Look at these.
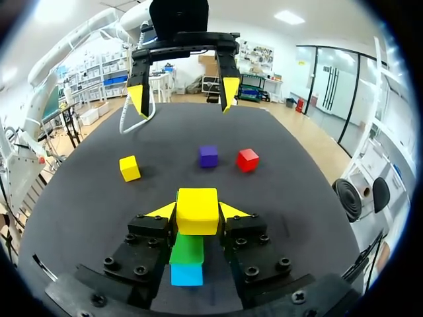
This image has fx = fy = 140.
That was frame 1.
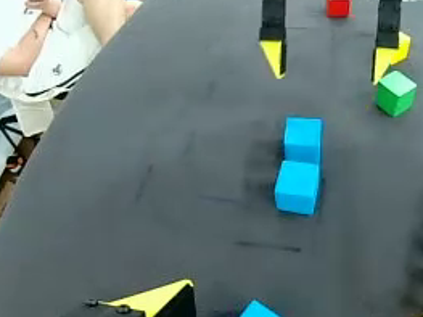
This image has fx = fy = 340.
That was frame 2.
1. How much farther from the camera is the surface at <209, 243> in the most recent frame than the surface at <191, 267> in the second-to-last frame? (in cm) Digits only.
17.0
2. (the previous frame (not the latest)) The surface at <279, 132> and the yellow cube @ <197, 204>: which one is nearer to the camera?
yellow cube @ <197, 204>
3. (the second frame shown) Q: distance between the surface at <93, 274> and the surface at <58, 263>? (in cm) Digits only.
4.6
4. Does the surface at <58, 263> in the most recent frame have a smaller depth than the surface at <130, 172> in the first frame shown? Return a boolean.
False
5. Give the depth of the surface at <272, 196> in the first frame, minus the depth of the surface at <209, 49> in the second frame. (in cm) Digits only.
-22.4
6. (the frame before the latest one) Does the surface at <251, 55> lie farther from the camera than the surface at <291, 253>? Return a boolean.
True
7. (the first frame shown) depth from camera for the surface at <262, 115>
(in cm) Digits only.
51.4
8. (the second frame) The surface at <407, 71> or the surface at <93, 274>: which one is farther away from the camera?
surface at <407, 71>
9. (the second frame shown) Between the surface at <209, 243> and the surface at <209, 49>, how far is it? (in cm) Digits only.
26.6
